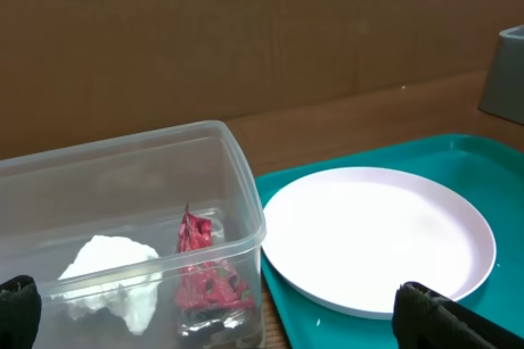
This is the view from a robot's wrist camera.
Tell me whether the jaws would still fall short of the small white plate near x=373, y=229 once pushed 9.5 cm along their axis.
Yes

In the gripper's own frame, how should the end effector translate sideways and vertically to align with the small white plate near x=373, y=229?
14.2 cm right; 12.8 cm down

